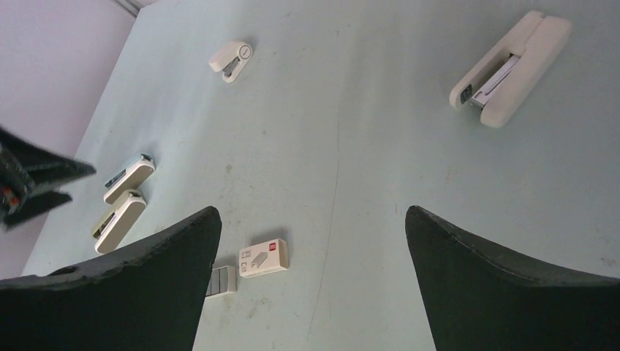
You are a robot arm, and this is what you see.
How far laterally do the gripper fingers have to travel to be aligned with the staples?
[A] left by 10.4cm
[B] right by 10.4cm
A
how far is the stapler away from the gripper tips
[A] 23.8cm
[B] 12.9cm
A
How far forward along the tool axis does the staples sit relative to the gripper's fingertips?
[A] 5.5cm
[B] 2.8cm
A
